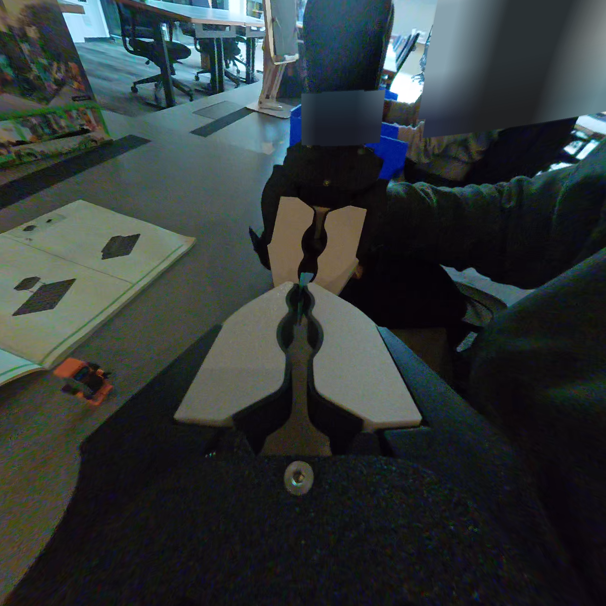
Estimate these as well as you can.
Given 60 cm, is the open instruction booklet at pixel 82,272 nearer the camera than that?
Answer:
Yes
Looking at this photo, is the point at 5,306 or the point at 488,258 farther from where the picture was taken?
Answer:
point at 488,258
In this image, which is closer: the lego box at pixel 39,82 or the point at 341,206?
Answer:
point at 341,206
